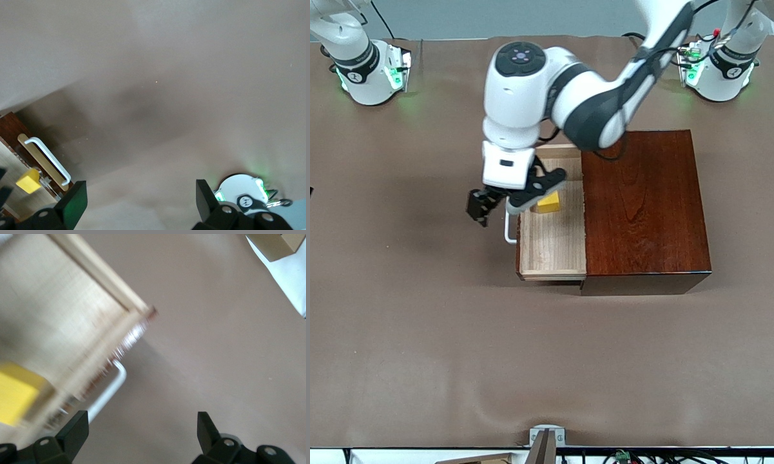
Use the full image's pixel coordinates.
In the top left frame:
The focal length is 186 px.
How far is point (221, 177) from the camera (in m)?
0.71
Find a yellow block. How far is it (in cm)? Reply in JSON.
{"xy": [28, 181], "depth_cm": 50.4}
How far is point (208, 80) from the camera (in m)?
0.55
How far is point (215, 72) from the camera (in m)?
0.54
